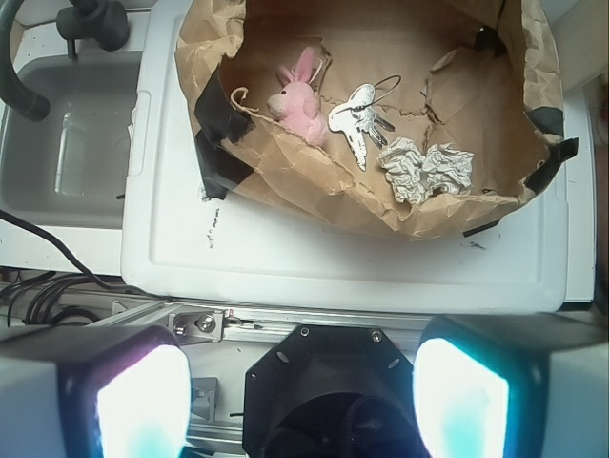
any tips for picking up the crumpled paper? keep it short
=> pinch gently, it's light and squashes easily
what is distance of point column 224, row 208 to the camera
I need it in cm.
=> ~28.5 cm
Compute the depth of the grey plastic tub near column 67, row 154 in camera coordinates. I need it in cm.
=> ~30.7 cm
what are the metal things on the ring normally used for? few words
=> opening locks
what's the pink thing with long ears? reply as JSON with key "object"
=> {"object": "toy bunny"}
